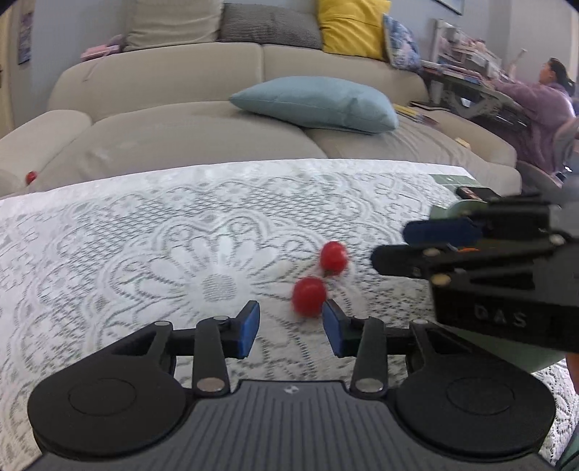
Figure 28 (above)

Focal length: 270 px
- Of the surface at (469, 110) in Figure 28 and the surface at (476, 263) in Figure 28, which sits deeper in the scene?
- The surface at (469, 110) in Figure 28.
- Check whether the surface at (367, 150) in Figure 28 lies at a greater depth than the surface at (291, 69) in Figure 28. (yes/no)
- No.
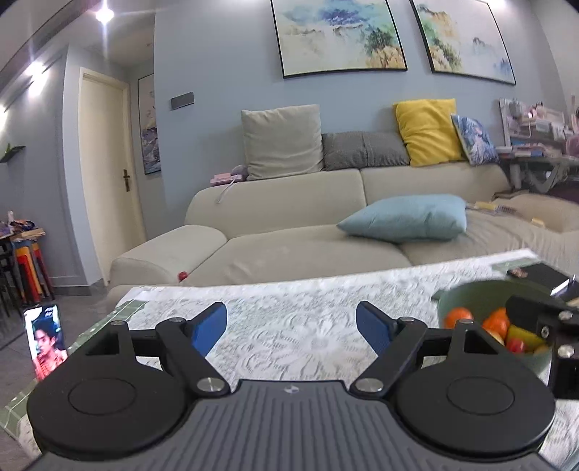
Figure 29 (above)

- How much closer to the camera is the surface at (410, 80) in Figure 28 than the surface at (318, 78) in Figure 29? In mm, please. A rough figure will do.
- 204 millimetres.
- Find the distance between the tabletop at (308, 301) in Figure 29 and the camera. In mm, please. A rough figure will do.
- 564 millimetres.
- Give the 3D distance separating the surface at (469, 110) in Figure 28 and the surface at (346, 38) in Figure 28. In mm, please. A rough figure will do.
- 843 millimetres.
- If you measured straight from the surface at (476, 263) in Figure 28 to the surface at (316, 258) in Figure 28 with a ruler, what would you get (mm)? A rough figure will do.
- 191 millimetres.
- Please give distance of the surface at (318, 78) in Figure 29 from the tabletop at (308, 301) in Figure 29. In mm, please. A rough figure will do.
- 1415 millimetres.
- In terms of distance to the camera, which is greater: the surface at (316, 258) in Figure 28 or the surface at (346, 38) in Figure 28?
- The surface at (346, 38) in Figure 28.
